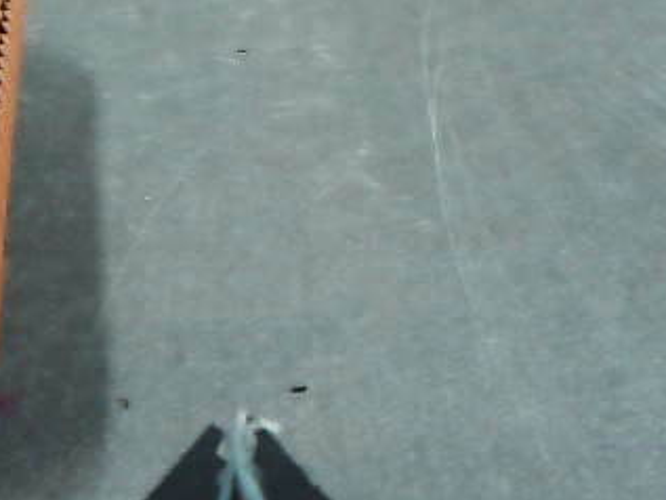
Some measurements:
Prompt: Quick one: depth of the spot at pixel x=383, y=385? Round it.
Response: about 29cm

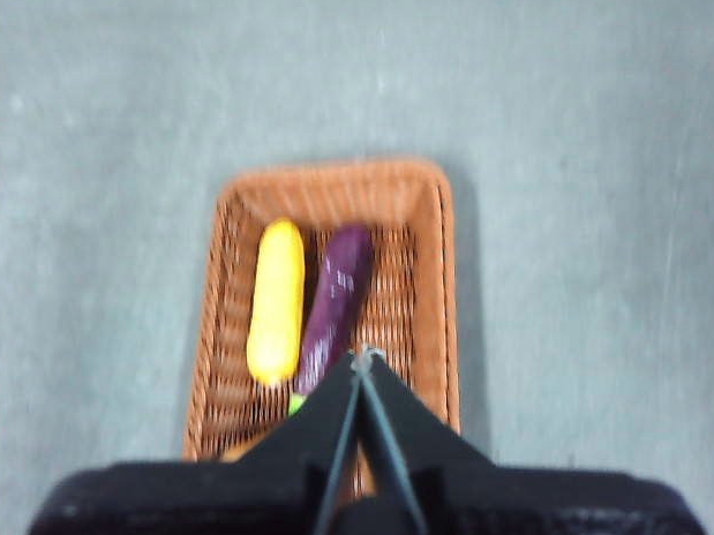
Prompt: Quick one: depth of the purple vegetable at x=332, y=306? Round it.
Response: about 40cm

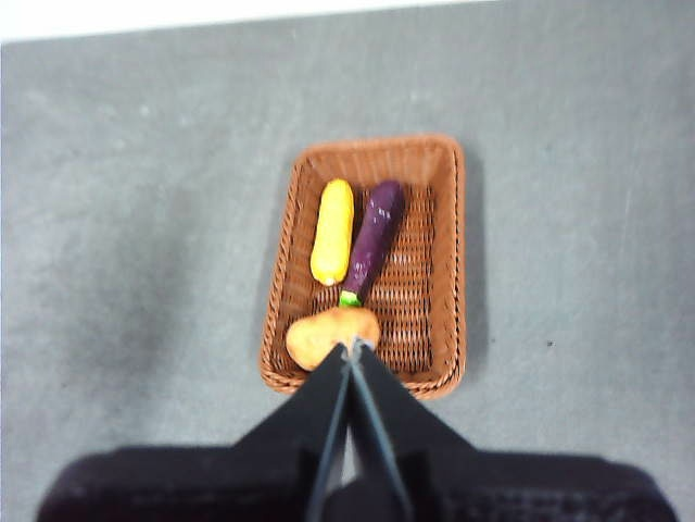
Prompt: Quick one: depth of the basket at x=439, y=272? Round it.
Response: about 50cm

